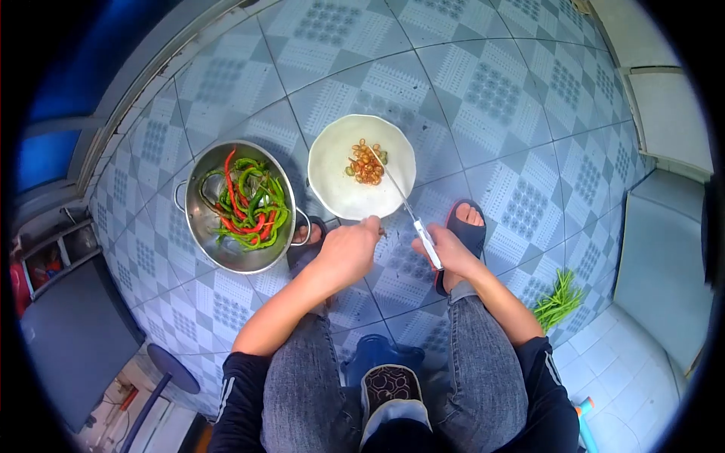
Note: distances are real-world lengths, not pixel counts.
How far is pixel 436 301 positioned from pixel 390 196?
0.324m

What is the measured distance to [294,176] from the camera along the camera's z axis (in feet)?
1.623

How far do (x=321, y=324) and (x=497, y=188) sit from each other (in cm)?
49.4

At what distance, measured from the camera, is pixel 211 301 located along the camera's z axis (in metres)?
0.609

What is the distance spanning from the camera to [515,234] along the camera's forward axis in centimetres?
52.7

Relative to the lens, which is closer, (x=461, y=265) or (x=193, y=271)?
(x=461, y=265)

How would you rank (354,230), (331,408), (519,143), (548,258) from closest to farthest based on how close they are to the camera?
(331,408)
(354,230)
(519,143)
(548,258)

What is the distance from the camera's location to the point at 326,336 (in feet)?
1.203

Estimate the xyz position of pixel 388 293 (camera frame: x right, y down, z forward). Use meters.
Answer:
(0.056, 0.154, 0.580)

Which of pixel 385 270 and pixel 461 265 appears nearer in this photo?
pixel 461 265

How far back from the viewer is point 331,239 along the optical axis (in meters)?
0.326

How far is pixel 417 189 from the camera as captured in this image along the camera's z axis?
49.9 cm

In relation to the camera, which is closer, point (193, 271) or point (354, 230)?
point (354, 230)

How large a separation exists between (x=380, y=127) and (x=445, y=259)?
25.8cm

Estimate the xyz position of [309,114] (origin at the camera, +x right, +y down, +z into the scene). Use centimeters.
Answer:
(-12.4, -25.9, 44.9)

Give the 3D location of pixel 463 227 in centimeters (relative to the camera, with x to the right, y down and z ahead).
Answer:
(21.4, -1.2, 48.2)

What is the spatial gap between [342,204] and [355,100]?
0.228 metres

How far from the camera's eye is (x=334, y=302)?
0.587 m

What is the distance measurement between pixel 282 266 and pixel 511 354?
533mm

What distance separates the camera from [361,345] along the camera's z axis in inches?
24.71

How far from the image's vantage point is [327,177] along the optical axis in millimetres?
451

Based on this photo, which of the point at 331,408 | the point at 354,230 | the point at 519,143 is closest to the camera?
the point at 331,408

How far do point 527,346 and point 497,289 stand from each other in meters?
0.111
